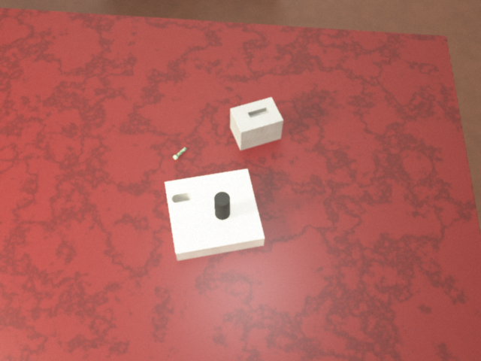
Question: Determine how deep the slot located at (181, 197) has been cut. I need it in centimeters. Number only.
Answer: 3

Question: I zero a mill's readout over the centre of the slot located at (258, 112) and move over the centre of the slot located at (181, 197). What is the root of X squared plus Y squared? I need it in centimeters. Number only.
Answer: 21

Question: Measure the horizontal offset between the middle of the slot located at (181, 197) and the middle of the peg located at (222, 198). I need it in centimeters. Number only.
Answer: 8

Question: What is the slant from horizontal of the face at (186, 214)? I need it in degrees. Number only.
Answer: 0

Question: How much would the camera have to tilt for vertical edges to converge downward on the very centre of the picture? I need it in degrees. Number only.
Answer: 31

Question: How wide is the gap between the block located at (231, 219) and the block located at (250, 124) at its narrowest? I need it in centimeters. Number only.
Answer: 6

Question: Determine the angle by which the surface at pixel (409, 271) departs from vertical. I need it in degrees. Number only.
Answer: 90

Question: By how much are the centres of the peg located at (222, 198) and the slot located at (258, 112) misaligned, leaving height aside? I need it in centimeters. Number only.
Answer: 21

